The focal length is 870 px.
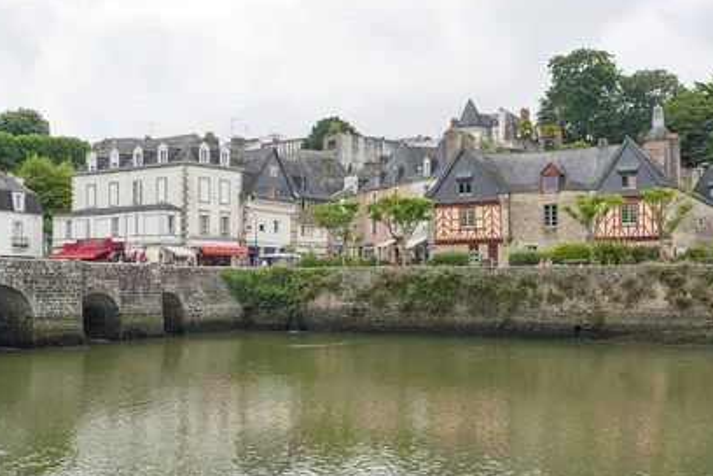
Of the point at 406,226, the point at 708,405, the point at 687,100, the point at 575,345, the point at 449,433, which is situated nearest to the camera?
the point at 449,433

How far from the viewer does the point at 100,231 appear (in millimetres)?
46268

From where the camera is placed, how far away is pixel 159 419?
15990 millimetres

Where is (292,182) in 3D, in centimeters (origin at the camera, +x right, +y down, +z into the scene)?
(-396, -340, 5396)

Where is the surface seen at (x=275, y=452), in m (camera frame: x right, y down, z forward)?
(-1.26, 3.31, 13.29)

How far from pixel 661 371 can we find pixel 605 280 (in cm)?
883

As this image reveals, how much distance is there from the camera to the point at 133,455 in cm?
1301

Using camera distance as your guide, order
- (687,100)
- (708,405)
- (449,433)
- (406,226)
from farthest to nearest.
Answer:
1. (687,100)
2. (406,226)
3. (708,405)
4. (449,433)

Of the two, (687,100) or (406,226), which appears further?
(687,100)

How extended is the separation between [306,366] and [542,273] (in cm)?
1216

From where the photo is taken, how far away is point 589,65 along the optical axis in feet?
200

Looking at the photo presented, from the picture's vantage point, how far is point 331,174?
63289mm

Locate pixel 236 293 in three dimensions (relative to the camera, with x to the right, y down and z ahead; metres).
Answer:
(-5.10, 2.35, 36.79)

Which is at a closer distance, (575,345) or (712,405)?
(712,405)

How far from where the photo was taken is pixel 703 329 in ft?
97.2

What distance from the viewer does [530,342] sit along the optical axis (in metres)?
31.6

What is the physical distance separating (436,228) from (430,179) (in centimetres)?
569

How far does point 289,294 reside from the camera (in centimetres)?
3644

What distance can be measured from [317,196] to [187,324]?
2158 centimetres

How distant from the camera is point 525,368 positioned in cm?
2372

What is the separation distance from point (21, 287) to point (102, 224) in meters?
19.8

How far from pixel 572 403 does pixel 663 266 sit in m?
14.6

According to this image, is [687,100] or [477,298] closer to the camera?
[477,298]
